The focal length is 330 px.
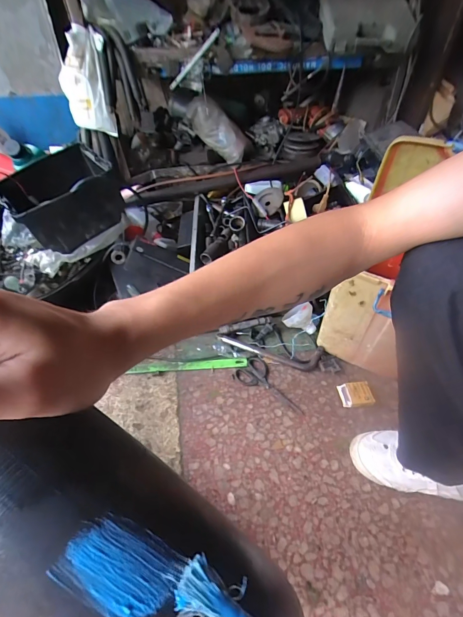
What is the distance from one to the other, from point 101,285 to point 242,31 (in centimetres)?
79.2

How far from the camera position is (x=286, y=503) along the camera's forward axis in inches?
20.34

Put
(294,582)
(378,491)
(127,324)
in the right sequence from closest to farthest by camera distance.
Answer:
(127,324), (294,582), (378,491)

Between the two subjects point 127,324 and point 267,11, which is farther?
point 267,11

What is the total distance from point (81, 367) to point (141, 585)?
0.094 meters

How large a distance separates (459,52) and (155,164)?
94.0cm

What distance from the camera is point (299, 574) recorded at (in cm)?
45.5

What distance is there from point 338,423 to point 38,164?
0.952 meters

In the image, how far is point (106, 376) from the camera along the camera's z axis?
0.174 meters

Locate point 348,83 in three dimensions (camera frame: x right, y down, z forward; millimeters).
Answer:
(401, -768, 1119)

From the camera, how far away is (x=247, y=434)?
0.597 metres

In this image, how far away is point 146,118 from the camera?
1142 mm

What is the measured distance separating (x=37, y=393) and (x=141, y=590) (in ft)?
0.294

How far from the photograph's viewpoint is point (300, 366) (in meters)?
0.693

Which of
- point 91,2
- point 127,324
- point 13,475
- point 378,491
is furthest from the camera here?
point 91,2

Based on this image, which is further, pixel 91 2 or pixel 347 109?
pixel 347 109

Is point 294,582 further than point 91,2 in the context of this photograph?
No

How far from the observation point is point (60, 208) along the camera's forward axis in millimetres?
694

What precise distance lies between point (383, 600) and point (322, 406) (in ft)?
0.933

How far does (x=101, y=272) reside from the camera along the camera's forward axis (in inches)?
30.93

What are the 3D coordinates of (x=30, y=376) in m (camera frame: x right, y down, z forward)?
(-0.081, 0.027, 0.131)

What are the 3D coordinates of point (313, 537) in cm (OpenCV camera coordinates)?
(12.1, 33.9, 48.5)

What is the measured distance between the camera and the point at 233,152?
3.559 ft
